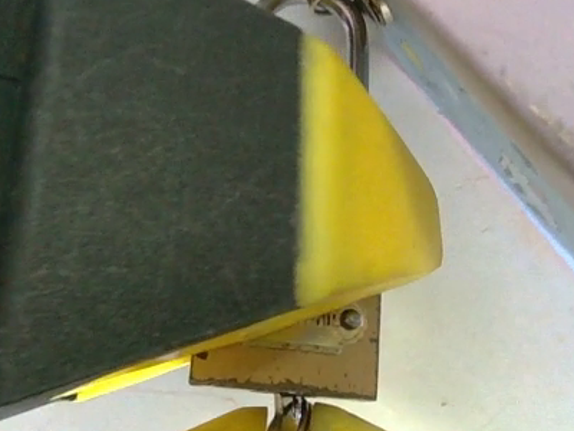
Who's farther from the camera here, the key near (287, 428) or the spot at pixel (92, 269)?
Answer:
Farther: the key near (287, 428)
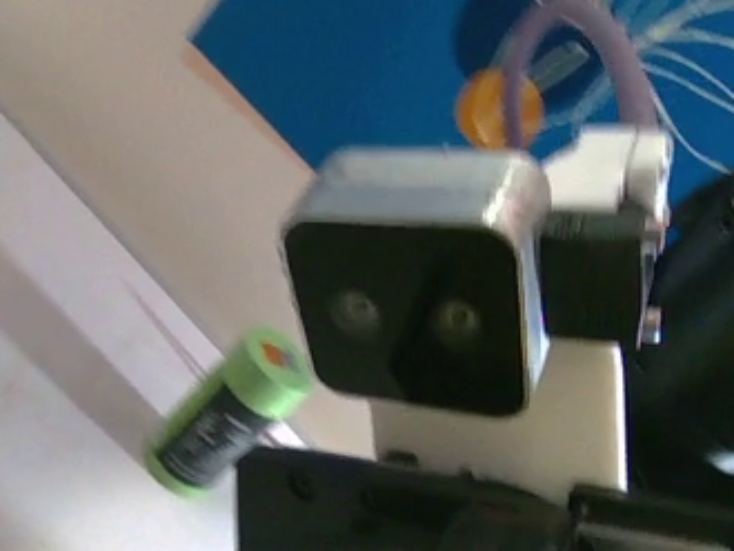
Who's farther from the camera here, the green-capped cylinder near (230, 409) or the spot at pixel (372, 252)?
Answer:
Farther: the green-capped cylinder near (230, 409)
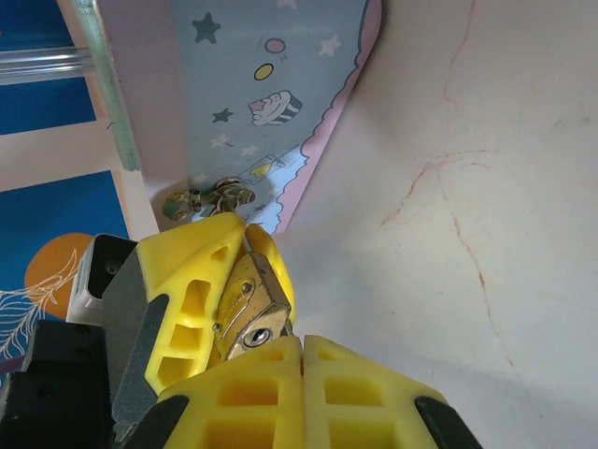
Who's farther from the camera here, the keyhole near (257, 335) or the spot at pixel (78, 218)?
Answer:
Farther: the spot at pixel (78, 218)
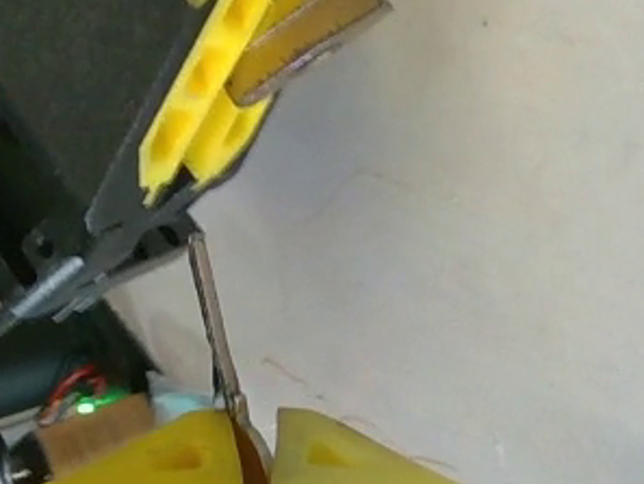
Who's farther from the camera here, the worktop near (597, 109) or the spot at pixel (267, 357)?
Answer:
Farther: the spot at pixel (267, 357)
